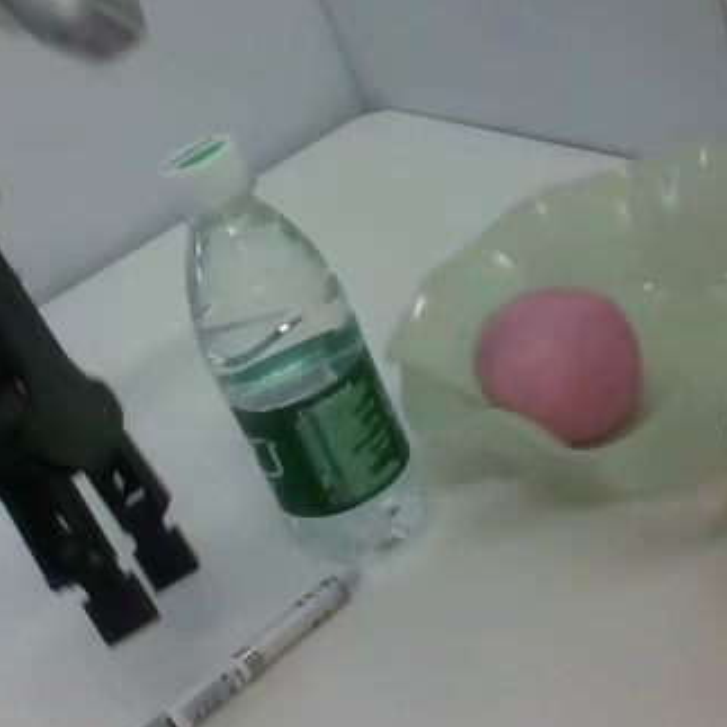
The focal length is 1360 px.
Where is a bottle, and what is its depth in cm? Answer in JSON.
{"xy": [277, 327], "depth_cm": 50.1}
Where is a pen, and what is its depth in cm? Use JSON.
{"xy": [327, 597], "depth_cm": 52.4}
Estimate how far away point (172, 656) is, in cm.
54.6
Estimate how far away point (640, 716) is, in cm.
42.5
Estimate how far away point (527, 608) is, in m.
0.49
